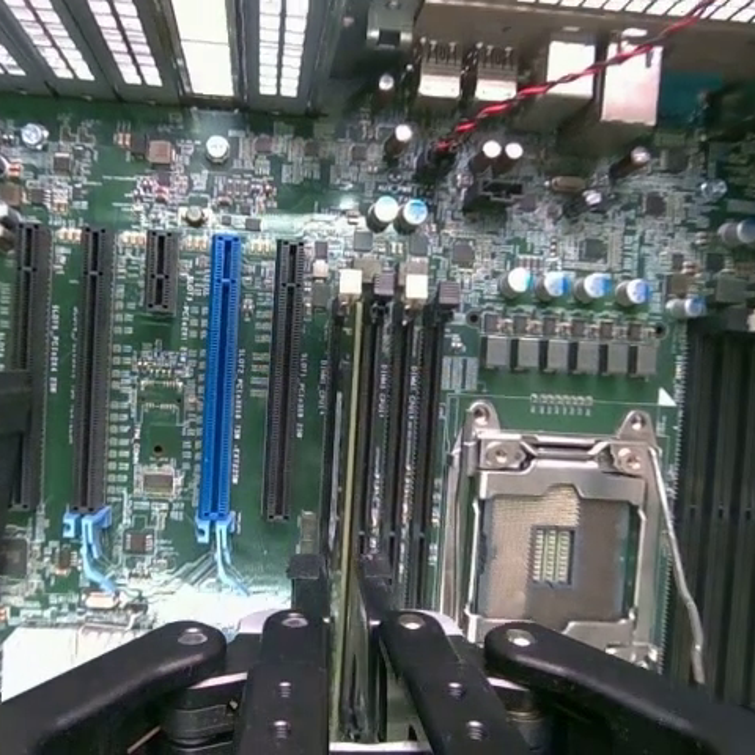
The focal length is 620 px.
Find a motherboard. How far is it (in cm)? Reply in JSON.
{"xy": [148, 175], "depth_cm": 20.1}
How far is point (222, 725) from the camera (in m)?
0.09
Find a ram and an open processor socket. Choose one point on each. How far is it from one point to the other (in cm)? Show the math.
Ram: at (349, 442), depth ≈ 20.5 cm
Open processor socket: at (556, 537), depth ≈ 21.1 cm
Gap in the image plane ≈ 7.9 cm
Depth gap = 21.1 - 20.5 = 0.6 cm
Total distance = √(gap in the image plane² + depth gap²) = √(7.9² + 0.6²) = 7.9 cm
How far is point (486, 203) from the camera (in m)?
0.20
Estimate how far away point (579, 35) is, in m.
0.18
